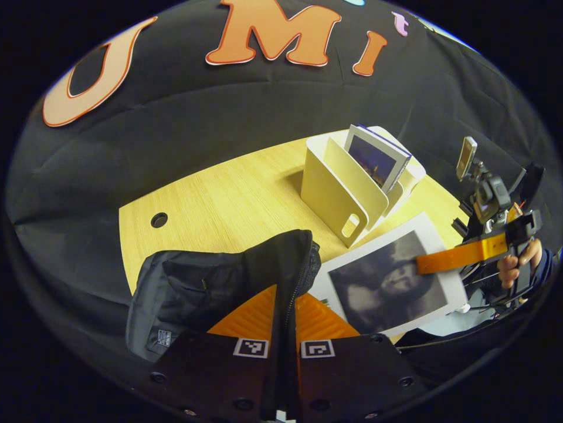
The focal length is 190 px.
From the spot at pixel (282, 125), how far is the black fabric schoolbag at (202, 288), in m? 0.62 metres
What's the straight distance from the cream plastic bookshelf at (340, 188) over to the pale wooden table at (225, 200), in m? 0.32 metres
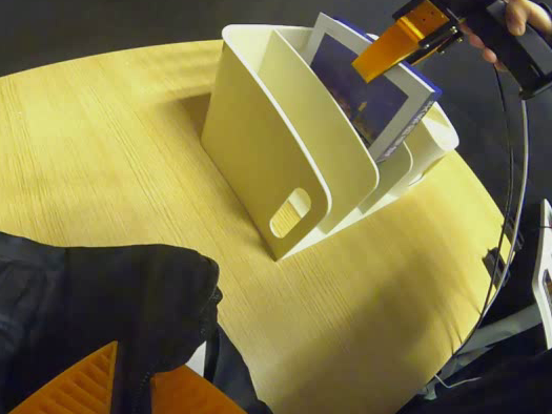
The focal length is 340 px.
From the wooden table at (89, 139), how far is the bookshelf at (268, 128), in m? 0.25 metres
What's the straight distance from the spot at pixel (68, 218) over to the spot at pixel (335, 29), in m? 0.41 metres
